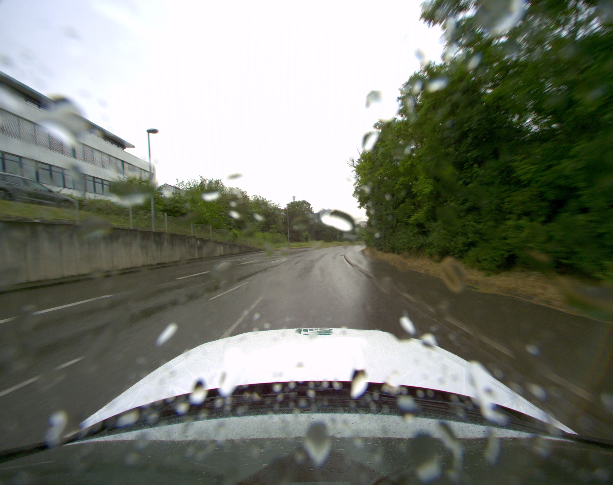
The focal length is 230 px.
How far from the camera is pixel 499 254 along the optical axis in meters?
6.78

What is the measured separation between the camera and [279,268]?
13.0 meters

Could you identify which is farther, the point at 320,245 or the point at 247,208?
the point at 320,245

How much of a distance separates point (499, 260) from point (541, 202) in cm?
191

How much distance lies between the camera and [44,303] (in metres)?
8.50

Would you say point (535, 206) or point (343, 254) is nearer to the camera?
point (535, 206)

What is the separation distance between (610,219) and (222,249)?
72.3 ft

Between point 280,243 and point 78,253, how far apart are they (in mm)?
30851

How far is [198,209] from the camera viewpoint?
21.4 metres

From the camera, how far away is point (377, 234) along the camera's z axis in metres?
21.1

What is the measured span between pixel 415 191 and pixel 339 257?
1168cm

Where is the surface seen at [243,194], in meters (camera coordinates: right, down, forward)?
(-10.20, -7.07, 34.93)

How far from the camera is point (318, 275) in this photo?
10.5 metres

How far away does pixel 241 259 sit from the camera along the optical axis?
19.1 meters

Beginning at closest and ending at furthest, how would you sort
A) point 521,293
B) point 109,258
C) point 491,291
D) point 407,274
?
point 521,293
point 491,291
point 407,274
point 109,258

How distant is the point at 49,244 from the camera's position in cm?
869

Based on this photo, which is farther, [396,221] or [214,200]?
[214,200]

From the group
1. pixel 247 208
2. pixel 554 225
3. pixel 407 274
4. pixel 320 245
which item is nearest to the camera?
pixel 554 225

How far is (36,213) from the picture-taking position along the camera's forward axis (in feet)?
31.9

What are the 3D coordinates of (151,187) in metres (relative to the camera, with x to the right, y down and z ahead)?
(-9.71, -3.21, 13.95)

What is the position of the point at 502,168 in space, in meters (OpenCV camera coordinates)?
(6.15, -2.29, 7.34)

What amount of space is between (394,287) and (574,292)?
3678 millimetres

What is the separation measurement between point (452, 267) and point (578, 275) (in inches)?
148
